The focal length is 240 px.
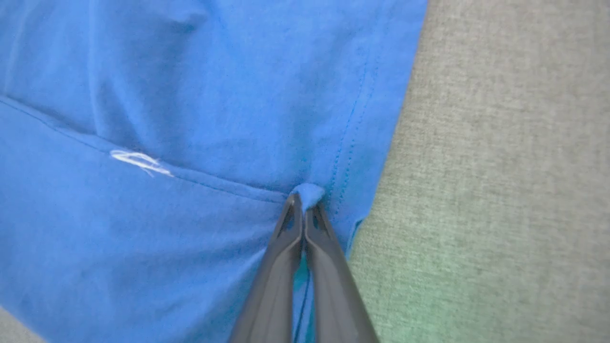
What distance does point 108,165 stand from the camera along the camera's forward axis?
10.0 cm

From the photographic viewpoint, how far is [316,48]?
3.76 inches

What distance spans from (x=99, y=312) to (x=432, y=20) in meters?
0.18

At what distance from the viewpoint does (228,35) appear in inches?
4.03

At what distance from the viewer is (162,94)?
10.0 cm

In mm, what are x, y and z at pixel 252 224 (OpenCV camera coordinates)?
(-20, 21, 91)

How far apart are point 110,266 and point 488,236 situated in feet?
0.49

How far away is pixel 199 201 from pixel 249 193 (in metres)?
0.02

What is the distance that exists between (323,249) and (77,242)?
0.341 feet

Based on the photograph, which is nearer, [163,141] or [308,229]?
[308,229]

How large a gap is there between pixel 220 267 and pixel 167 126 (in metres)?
0.06

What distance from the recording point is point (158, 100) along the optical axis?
0.326 ft

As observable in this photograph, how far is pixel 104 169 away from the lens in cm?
10.0

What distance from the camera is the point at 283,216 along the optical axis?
0.09m

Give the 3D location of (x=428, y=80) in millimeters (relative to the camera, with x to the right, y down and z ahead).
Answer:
(52, -37, 96)

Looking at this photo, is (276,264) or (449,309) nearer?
(276,264)

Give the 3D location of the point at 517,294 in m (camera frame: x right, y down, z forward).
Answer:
(0.082, 0.048, 0.085)

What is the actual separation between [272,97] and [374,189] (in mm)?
55

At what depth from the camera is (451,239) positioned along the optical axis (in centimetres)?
8.9

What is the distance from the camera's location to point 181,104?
102 mm
